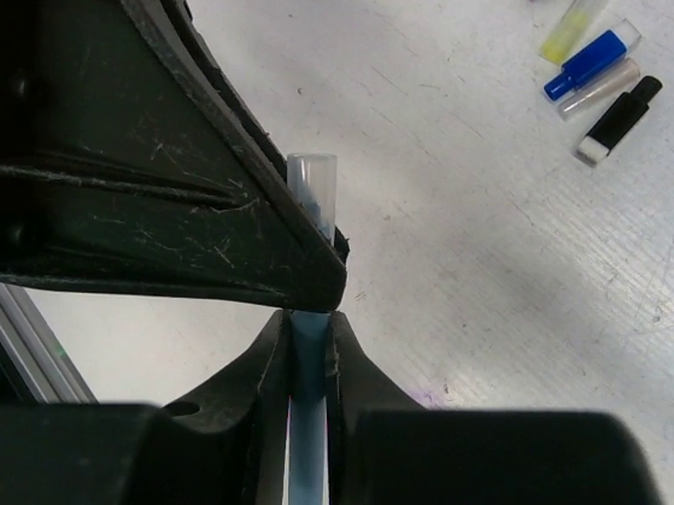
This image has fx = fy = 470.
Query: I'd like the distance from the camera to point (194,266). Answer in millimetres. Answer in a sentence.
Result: Point (194,266) is at a depth of 111 millimetres.
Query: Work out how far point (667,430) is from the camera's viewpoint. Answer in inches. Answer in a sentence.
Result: The estimated depth of point (667,430) from the camera is 7.9 inches.
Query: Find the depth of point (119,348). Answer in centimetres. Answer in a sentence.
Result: The range from the camera to point (119,348) is 33.5 centimetres.
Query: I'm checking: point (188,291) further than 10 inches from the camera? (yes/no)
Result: no
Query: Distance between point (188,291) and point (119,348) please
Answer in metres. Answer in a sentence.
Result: The 3D distance between point (188,291) and point (119,348) comes to 0.264 metres.
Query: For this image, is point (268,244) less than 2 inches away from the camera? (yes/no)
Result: no
